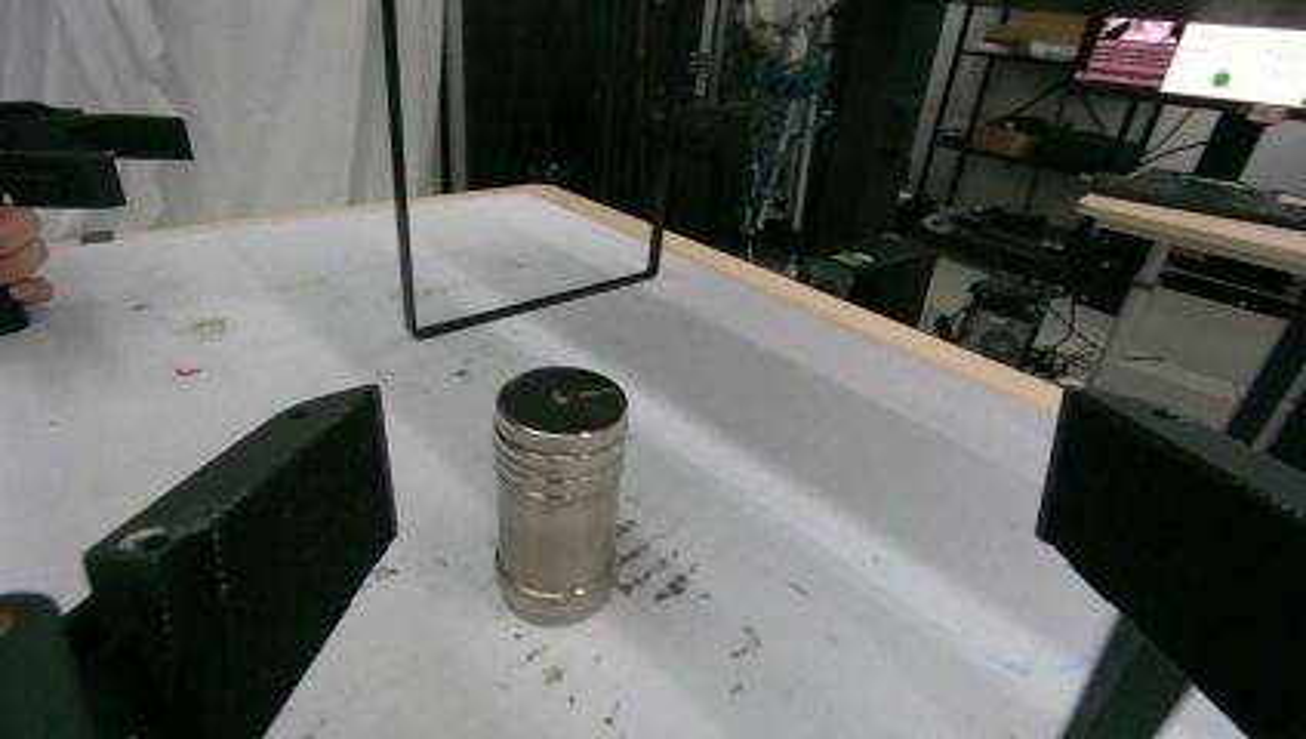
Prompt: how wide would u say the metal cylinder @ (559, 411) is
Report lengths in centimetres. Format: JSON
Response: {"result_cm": 3.6}

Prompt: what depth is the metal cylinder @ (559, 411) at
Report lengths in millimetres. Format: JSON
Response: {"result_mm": 198}

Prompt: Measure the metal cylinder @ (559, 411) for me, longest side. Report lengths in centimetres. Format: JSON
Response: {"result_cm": 8.5}

